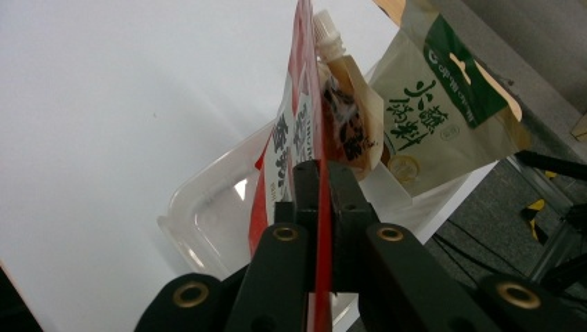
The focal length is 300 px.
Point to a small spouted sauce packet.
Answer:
(342, 115)

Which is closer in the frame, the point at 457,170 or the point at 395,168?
the point at 457,170

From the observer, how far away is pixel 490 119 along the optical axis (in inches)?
7.49

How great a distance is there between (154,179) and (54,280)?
11.0 cm

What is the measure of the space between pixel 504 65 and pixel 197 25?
4.688 feet

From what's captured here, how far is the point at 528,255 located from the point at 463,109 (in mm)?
1161

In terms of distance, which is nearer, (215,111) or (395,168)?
(395,168)

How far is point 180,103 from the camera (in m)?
0.314

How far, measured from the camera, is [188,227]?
276 mm

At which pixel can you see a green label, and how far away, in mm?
(458, 80), 207 mm

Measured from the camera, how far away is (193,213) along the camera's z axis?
0.280 meters

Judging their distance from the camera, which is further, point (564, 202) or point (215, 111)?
point (564, 202)

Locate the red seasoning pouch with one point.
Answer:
(305, 139)

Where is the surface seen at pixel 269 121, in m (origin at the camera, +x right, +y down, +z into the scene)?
(-0.026, -0.048, 0.327)

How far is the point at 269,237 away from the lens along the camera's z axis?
7.1cm

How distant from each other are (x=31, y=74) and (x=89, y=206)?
0.490 ft

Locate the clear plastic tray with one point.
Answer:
(208,222)

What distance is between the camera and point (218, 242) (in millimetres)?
277

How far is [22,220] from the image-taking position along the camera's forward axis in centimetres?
25.1

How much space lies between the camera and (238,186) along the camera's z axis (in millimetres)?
297

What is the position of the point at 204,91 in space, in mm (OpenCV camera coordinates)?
(-95, -79, 323)
